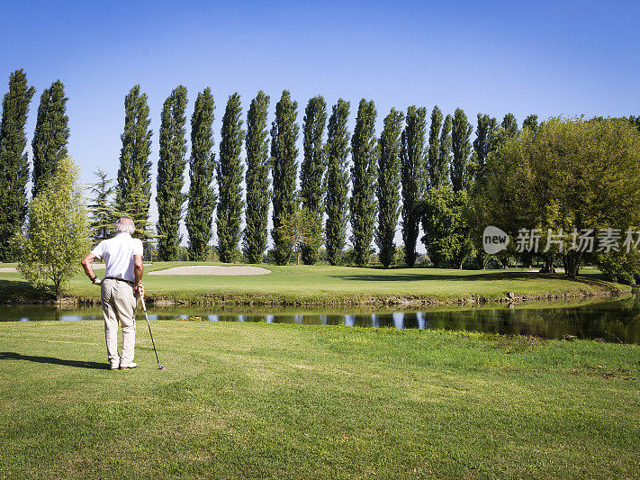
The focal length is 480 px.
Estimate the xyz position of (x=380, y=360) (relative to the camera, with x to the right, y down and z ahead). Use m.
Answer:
(1.28, 2.57, 10.13)

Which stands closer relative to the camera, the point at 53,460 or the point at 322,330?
the point at 53,460

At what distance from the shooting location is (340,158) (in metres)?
64.7

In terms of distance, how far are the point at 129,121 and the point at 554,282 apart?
50082mm

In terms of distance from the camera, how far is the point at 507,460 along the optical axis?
471cm

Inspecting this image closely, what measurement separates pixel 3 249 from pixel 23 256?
92.1ft

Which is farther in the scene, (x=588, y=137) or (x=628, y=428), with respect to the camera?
(x=588, y=137)

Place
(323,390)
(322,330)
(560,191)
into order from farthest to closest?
(560,191), (322,330), (323,390)

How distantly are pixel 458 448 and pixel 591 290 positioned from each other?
127 feet

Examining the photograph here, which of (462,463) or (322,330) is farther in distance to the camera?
(322,330)

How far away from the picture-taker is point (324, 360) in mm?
9789

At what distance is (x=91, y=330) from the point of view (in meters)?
13.7

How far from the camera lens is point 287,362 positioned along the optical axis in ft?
30.5

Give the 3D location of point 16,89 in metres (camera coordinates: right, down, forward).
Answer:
(-34.23, -16.96, 53.91)

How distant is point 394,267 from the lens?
68.9 meters

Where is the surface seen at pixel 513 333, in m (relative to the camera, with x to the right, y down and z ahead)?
(7.21, 3.49, 17.70)

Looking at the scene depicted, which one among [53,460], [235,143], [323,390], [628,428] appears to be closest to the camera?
[53,460]

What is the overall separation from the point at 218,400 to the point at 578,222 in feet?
124

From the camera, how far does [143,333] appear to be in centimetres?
1289

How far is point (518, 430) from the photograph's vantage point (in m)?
5.58

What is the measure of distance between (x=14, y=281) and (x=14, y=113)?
3136 centimetres

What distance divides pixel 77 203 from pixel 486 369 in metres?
26.3

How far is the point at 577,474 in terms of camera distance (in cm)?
448
